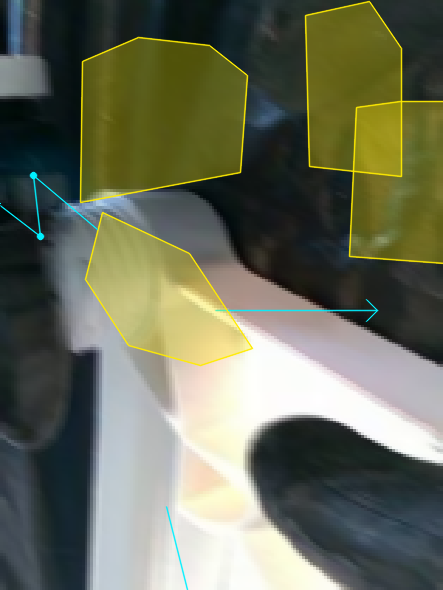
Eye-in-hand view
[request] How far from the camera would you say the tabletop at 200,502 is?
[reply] roughly 20.9 centimeters
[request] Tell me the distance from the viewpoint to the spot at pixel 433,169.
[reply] roughly 15.9 centimeters
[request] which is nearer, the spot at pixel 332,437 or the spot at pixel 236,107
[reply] the spot at pixel 332,437
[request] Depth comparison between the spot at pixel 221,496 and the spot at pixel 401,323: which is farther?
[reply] the spot at pixel 221,496
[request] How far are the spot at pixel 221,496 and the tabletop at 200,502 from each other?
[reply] roughly 0.8 centimeters
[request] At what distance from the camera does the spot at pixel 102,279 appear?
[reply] roughly 18.7 centimeters
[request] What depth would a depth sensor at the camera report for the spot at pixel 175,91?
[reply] roughly 23.0 centimeters
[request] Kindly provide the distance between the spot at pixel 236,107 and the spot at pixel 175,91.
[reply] roughly 3.3 centimeters
